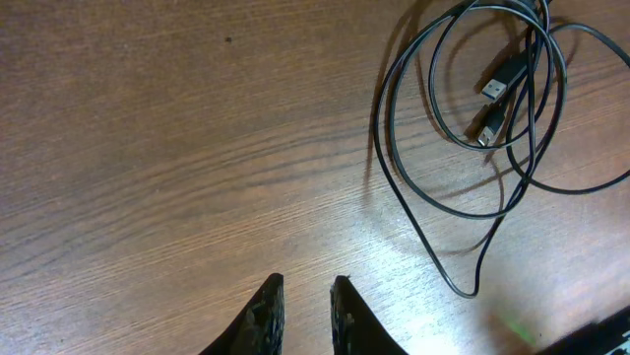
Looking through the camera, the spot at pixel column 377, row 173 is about 238 mm away.
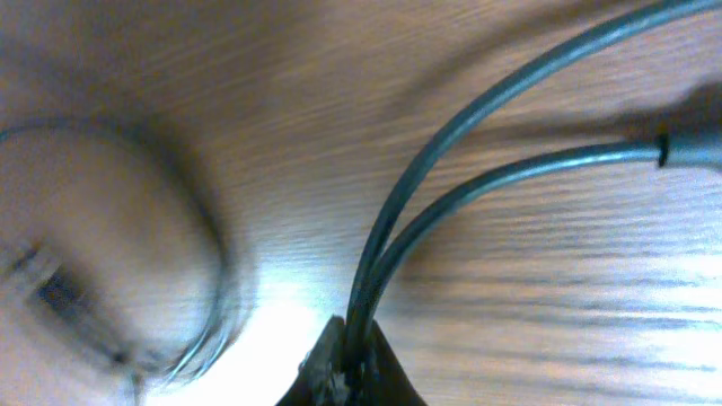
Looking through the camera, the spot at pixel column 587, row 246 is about 79 mm away.
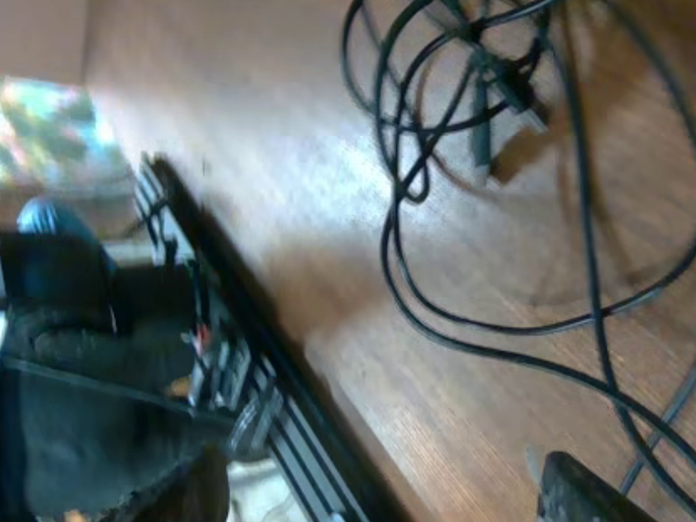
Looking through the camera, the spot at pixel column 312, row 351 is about 382 mm away.
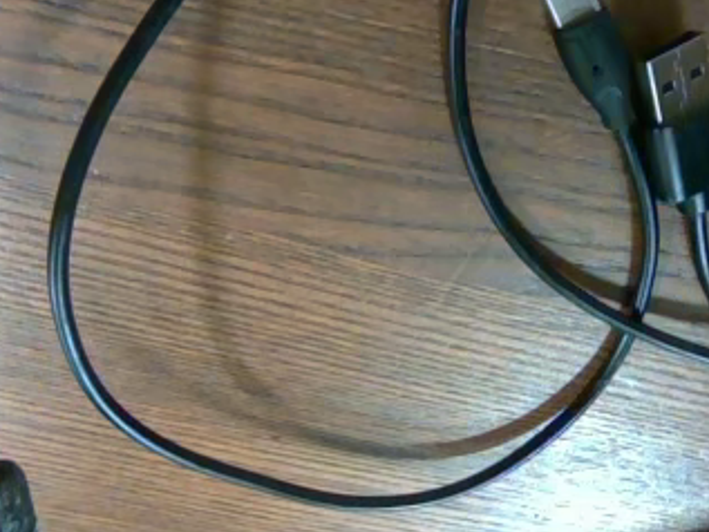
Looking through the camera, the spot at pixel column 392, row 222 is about 147 mm away.
